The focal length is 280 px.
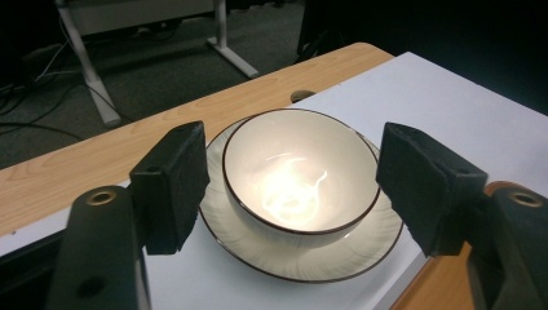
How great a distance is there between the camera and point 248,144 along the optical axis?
230 mm

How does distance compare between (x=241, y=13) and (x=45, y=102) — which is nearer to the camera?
(x=45, y=102)

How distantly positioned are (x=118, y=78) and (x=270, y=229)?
5.426 feet

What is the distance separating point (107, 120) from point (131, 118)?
0.319ft

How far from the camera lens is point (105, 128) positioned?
4.157ft

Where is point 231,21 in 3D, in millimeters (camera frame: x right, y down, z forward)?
(-318, -1009, 2106)

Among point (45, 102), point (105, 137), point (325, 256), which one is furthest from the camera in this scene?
point (45, 102)

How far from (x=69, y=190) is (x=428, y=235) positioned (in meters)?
0.315

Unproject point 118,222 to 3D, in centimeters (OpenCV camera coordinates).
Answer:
(-3.5, 1.5, 6.2)

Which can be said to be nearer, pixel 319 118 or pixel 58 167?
pixel 319 118

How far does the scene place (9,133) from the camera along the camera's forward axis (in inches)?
47.16

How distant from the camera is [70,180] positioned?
0.284m

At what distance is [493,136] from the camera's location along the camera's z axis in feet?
1.201

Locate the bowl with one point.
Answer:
[300, 169]

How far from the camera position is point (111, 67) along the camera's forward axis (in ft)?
5.177

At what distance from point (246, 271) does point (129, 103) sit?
54.87 inches

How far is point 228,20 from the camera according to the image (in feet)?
6.964

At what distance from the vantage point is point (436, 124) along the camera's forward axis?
1.221 ft
